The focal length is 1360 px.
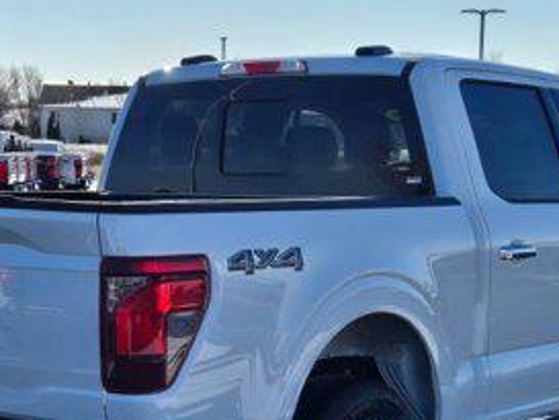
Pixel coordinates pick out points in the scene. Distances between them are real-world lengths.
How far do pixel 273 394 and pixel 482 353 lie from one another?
1.40 meters

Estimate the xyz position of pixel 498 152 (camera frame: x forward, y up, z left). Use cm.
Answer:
(582, 24, -93)

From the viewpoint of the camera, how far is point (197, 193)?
599cm

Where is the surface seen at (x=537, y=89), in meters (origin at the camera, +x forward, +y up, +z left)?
(6.25, 0.54, -1.17)

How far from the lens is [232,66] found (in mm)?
5955

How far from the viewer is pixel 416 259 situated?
497 cm

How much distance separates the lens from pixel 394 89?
5.57 meters

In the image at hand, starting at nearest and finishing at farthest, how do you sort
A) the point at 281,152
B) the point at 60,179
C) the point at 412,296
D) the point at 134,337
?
the point at 134,337 < the point at 412,296 < the point at 281,152 < the point at 60,179

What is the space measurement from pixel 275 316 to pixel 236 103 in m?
1.87

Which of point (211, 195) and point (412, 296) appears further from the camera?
point (211, 195)

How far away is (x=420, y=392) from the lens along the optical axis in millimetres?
5218

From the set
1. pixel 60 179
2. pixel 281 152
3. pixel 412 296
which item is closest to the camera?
pixel 412 296

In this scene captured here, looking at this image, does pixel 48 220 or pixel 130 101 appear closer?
pixel 48 220

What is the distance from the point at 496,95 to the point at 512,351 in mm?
1132

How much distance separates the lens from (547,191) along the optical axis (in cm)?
606

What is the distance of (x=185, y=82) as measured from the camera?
6.14 meters

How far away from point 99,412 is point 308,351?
0.80 metres

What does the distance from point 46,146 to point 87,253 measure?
34346 mm

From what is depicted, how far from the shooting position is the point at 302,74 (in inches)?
228

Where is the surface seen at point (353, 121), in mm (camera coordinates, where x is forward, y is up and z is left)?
(5653, 361, -303)

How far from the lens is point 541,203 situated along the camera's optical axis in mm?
5874

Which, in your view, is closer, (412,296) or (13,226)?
(13,226)

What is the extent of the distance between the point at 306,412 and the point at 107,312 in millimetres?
1047
